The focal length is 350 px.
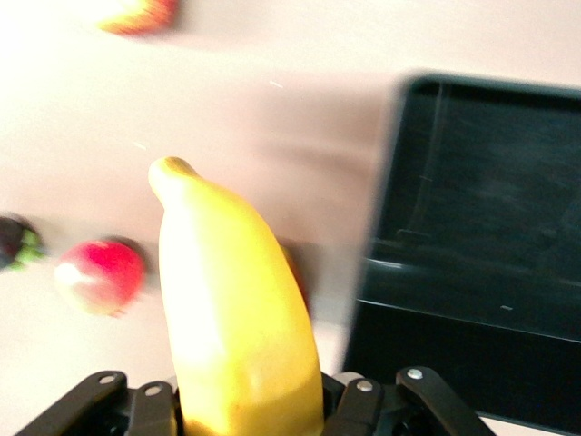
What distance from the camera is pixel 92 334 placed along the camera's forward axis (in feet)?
1.557

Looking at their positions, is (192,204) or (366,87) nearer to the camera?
(192,204)

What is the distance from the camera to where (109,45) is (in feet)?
0.965

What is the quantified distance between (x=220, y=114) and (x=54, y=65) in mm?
157

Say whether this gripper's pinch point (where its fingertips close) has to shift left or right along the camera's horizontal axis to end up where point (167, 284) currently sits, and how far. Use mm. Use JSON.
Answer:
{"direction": "left", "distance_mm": 27}

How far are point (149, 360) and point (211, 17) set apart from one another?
1.392ft

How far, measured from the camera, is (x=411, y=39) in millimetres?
251

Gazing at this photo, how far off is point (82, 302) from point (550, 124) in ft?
1.438

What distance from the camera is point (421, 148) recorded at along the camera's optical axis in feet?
0.923

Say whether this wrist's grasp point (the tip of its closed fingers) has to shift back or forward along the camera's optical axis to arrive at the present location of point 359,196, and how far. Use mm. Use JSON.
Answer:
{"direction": "forward", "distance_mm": 149}

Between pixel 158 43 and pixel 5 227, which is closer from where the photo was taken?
pixel 158 43

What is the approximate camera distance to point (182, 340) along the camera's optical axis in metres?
0.096

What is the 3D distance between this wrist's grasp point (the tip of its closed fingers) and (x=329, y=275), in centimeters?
19.9

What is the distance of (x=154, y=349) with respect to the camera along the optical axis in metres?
0.464

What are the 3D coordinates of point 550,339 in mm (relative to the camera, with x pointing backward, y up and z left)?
(-319, -107, -235)

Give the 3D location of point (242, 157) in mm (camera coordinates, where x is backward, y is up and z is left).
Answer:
(-318, 58, 46)

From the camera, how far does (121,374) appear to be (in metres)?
0.108

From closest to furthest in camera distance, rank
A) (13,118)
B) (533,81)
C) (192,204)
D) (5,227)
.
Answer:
(192,204), (533,81), (13,118), (5,227)

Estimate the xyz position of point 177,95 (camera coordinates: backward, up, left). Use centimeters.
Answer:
(-30.3, 10.9, 10.0)

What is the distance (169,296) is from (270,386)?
39mm

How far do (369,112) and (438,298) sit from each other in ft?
0.625

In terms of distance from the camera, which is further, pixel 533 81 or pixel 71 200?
pixel 71 200

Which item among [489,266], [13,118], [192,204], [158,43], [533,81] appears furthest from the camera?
[13,118]

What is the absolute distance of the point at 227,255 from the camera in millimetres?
103

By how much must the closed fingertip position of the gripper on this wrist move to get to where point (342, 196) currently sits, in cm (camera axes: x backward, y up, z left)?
(-15.2, 8.5, -5.5)

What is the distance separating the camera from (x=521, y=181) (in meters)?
0.276

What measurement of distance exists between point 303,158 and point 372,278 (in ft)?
0.445
